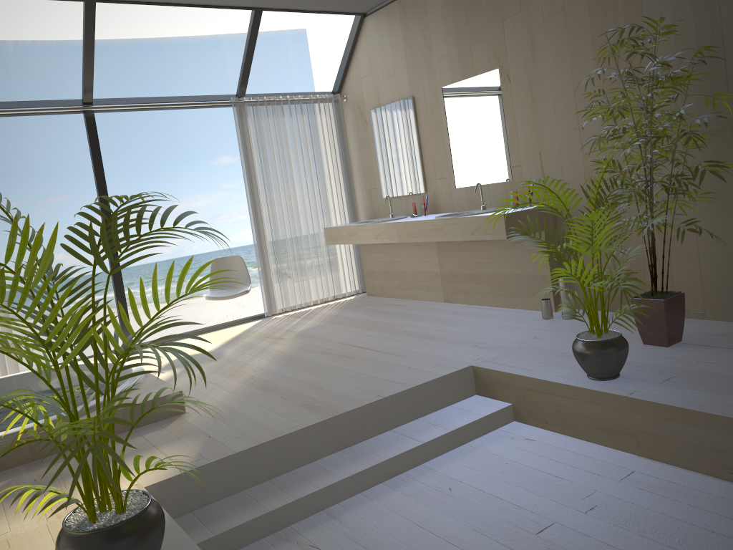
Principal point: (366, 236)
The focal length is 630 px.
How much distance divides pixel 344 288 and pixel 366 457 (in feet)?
11.8

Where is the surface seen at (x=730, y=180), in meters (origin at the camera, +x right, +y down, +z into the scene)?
(2.06, -0.32, 3.58)

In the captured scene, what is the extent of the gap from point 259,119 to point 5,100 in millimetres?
10691

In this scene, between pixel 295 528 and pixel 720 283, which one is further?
pixel 720 283

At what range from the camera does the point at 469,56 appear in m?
5.06

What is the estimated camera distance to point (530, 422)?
3.28m

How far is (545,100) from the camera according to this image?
4531mm

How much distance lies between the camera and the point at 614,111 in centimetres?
341

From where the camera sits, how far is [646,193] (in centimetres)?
332

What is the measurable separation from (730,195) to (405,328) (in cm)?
232

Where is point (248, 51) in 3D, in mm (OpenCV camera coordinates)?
(-1069, -1669, 5717)

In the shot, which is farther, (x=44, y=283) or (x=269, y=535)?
(x=269, y=535)

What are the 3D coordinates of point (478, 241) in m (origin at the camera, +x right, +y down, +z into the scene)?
(0.90, 0.04, 5.12)

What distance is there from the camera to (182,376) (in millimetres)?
4293

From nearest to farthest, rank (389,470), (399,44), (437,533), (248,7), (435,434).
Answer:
(437,533), (389,470), (435,434), (248,7), (399,44)

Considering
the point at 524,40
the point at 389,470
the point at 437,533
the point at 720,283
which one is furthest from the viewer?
the point at 524,40

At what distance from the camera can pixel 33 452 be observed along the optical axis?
3.05 m

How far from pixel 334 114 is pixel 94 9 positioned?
2482 millimetres

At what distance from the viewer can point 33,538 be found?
2248 mm

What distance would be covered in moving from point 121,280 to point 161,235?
10.5 metres

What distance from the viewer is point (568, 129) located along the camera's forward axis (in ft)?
14.5

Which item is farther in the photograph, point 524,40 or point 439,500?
point 524,40

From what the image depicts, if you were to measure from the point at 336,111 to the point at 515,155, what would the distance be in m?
2.33
